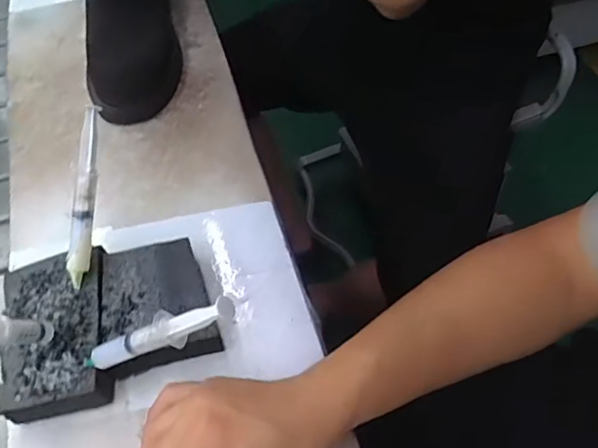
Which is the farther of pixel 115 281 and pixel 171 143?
pixel 171 143

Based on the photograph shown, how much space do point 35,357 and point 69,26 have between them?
47.1 centimetres

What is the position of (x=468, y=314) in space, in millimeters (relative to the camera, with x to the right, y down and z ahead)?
(127, 68, 402)

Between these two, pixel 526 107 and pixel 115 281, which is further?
pixel 526 107

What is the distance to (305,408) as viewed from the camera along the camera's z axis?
0.353m

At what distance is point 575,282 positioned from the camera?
1.369ft

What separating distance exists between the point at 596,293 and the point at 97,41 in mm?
528

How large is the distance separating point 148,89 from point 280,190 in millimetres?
783

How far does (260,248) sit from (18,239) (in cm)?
23.4

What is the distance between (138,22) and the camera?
61.5 cm

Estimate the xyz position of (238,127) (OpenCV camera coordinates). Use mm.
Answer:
(-66, -104, 580)

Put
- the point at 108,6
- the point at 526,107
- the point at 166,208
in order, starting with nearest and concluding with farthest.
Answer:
the point at 166,208, the point at 108,6, the point at 526,107

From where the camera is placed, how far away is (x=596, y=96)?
5.046 feet

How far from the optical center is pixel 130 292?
1.437ft

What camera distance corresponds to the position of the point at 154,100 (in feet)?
1.952

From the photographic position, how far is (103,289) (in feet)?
1.441

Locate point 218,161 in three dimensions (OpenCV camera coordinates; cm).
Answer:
(-8.3, -6.5, 55.3)

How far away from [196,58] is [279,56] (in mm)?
361

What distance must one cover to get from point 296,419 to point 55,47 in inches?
22.22

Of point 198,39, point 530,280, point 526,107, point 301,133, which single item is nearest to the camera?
point 530,280

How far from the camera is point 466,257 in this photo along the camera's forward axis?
1.454 ft

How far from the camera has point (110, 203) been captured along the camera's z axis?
51.1 cm

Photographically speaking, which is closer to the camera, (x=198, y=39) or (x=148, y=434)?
(x=148, y=434)
